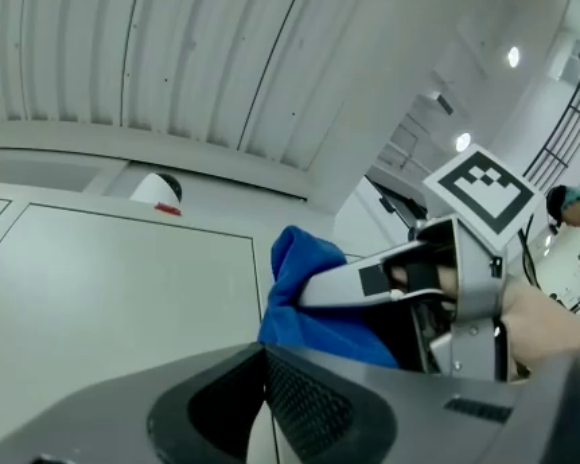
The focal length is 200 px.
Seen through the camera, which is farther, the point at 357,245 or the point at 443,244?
the point at 357,245

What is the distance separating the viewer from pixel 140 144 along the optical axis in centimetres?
88.1

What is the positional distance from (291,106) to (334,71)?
0.322 metres

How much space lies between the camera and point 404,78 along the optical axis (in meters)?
0.868

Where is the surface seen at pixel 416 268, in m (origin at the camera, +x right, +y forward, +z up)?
(0.083, 0.123, -0.023)

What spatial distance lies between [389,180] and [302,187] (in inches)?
148.12

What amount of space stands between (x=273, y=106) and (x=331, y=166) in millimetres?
487

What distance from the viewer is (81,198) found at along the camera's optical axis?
0.503 feet

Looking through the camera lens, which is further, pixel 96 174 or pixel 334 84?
pixel 334 84

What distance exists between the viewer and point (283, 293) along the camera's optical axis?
153 millimetres

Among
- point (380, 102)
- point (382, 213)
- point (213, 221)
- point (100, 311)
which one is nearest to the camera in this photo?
point (100, 311)

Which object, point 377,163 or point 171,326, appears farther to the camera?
point 377,163

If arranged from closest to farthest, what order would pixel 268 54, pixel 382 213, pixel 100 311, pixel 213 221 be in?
1. pixel 100 311
2. pixel 213 221
3. pixel 268 54
4. pixel 382 213

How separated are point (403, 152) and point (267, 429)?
5.055 meters

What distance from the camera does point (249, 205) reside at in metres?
1.074

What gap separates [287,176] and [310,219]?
0.317 meters

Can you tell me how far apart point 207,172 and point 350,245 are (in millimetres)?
937

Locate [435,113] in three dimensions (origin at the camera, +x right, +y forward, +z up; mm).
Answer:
(3219, 3726, 2571)

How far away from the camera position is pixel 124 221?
0.164m

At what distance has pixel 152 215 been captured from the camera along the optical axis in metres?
0.185

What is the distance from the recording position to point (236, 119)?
107.8cm

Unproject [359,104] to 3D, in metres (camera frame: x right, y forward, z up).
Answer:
(0.401, 1.025, 0.706)

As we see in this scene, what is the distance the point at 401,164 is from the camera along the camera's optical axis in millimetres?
4344
